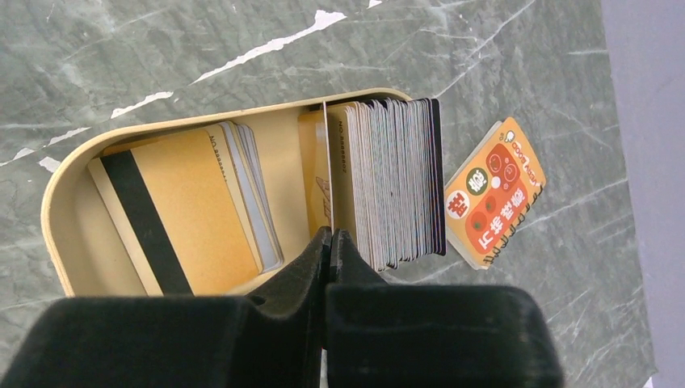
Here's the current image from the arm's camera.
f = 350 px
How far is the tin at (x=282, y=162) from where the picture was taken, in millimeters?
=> Looks like 208 millimeters.
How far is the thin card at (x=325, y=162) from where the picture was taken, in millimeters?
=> Looks like 185 millimeters.
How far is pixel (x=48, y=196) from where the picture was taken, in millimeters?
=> Looks like 133 millimeters.
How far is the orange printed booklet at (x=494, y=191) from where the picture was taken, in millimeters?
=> Looks like 287 millimeters.
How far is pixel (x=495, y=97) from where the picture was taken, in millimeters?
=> Looks like 289 millimeters.
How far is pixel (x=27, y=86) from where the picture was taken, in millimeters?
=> Looks like 154 millimeters.
